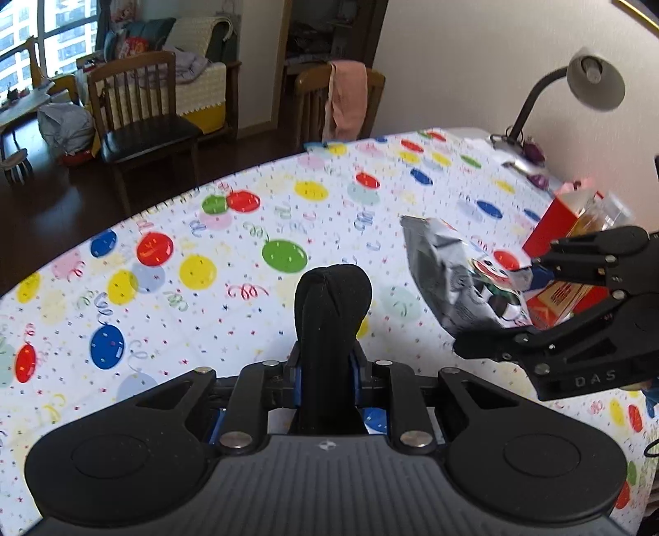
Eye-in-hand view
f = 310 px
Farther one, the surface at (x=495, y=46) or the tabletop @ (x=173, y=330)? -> The surface at (x=495, y=46).
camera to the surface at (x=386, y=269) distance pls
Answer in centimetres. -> Around 34.0 cm.
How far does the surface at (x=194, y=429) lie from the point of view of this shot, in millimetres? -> Around 68 mm.
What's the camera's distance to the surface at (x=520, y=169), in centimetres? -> Around 64.0 cm.
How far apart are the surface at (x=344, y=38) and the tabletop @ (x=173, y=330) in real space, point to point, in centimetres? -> Around 332.7 cm.
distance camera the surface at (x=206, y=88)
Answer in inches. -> Around 55.2 in.
